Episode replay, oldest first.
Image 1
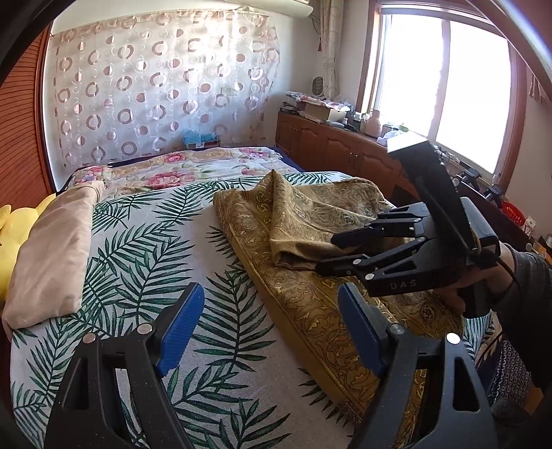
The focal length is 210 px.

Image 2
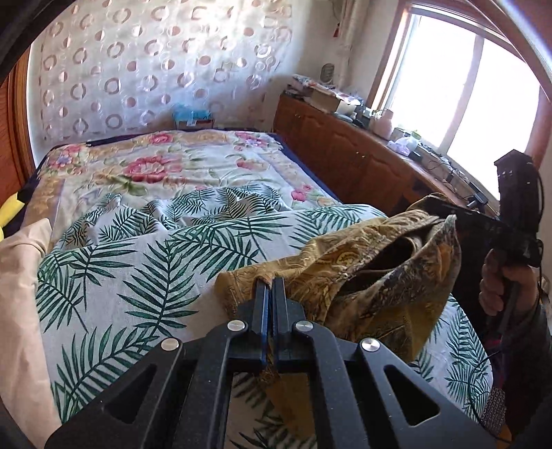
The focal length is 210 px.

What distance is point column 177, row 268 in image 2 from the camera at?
It's 194 mm away.
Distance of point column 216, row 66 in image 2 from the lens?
About 1319 mm.
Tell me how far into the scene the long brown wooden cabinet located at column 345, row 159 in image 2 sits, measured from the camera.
Roughly 1392 mm from the viewpoint.
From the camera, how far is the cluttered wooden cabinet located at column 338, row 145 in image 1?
Maybe 1508 mm.
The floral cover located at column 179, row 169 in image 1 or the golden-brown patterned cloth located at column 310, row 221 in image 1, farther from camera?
It would be the floral cover.
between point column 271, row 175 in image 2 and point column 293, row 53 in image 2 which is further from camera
Probably point column 293, row 53 in image 2.
